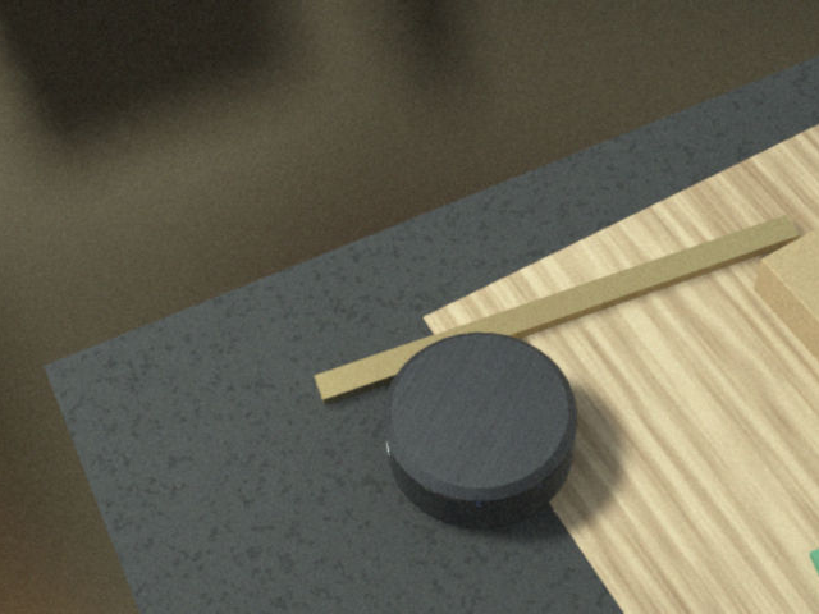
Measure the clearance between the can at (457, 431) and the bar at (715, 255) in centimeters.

0.5cm

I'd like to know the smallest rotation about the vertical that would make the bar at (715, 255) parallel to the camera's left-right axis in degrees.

20°

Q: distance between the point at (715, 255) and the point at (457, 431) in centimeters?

17.2cm

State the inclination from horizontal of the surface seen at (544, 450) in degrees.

1°

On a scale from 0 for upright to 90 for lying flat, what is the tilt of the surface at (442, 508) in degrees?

0°

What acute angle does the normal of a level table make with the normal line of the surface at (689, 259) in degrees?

0°

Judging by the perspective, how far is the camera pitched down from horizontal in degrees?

56°

